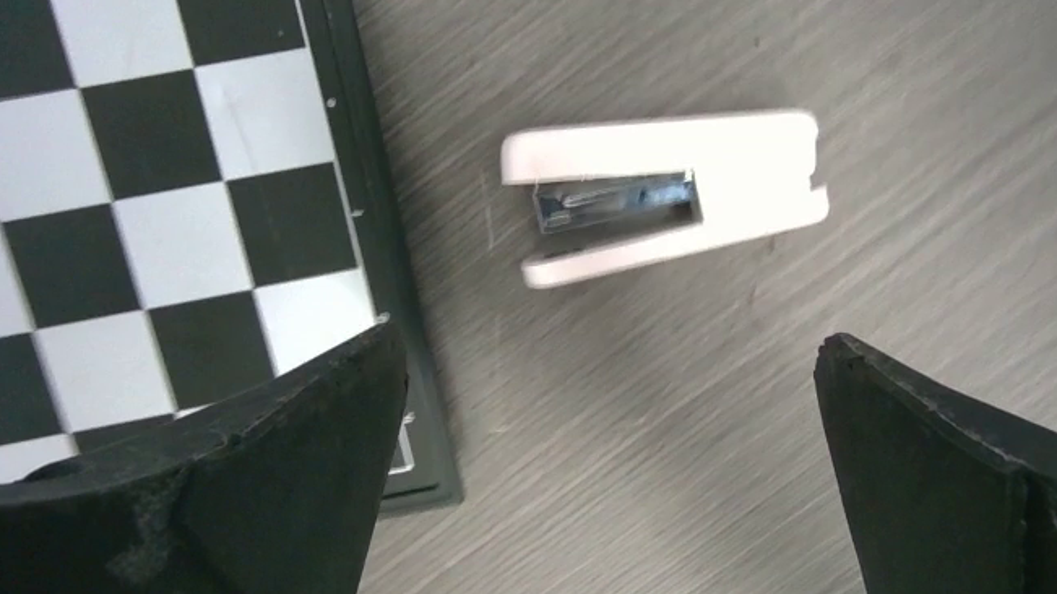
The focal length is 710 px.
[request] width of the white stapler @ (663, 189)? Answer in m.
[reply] 0.044 meters
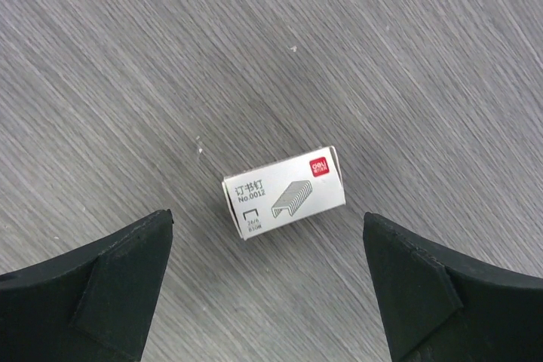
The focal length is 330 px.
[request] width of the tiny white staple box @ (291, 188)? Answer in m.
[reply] 0.030 meters
